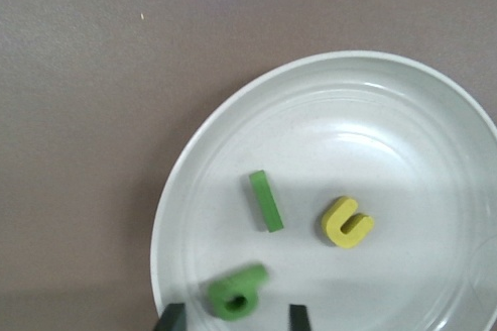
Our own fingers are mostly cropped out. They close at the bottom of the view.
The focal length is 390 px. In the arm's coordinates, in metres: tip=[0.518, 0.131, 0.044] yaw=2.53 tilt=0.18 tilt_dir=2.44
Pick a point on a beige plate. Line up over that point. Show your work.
Beige plate: pixel (423, 195)
Where the gripper would land: (229, 289)
Error right in the picture ≈ 0.112 m
Error up in the picture ≈ 0.044 m
Picture right, in the arm's axes = (cos(yaw), sin(yaw)) = (cos(2.53), sin(2.53)) = (-0.819, 0.574)
Picture up, in the arm's axes = (-sin(yaw), cos(yaw)) = (-0.574, -0.819)
Move = error right × picture right + error up × picture up = 0.112 × (-0.819, 0.574) + 0.044 × (-0.574, -0.819) = (-0.117, 0.028) m
Target = tip + move = (0.518, 0.131) + (-0.117, 0.028) = (0.401, 0.159) m
Distance to move = √((-0.117)² + 0.028²) = 0.120 m
Lined up already (within 0.02 m)? 0.120 ≥ 0.02, so no
